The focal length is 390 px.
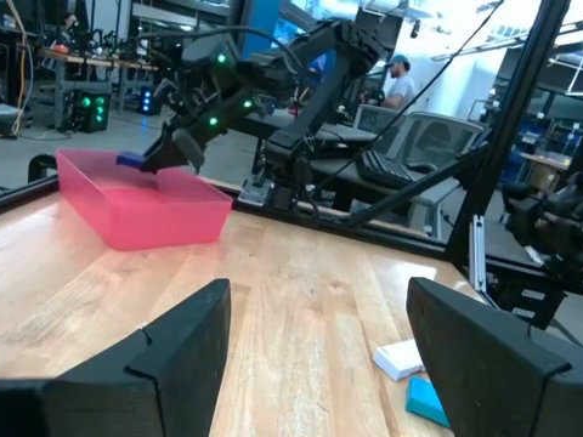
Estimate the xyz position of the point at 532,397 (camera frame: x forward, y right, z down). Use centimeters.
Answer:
(6.2, 3.8, 2.8)

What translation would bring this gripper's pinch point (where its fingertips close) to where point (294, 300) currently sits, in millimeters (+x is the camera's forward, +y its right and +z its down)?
(383, -4, 82)

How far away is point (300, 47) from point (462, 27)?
14.591 ft

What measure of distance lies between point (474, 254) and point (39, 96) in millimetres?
4740

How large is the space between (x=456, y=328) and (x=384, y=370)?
352mm

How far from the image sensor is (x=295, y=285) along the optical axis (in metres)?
0.529

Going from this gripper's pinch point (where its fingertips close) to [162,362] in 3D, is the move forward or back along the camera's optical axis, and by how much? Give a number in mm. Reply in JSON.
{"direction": "back", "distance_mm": 48}

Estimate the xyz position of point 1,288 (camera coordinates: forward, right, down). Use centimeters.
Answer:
(37.4, -28.4, 6.8)

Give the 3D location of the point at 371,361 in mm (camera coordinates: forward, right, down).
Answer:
(412, 83, 150)

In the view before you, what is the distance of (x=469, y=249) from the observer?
73.9cm

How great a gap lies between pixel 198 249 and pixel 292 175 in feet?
0.860

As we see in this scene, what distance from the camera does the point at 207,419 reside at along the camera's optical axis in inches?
3.30

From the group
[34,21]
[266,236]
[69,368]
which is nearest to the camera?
[69,368]

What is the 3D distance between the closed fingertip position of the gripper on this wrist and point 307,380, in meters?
0.284

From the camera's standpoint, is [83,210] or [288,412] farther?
[83,210]

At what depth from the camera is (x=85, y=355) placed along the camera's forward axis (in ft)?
1.055

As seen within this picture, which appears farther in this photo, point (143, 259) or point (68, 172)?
point (68, 172)

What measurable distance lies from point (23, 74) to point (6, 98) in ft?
1.098

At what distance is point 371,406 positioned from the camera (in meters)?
0.351

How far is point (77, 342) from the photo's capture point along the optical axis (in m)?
0.333

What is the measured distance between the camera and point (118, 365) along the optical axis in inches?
2.38

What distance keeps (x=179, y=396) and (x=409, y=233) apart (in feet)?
2.655

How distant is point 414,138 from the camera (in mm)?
1643

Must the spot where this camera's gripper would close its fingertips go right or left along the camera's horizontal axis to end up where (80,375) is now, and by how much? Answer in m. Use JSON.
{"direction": "left", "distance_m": 0.038}

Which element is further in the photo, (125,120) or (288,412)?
(125,120)

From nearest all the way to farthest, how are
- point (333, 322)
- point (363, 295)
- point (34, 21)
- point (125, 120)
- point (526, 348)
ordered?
point (526, 348)
point (333, 322)
point (363, 295)
point (34, 21)
point (125, 120)

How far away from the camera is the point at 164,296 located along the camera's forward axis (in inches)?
16.89
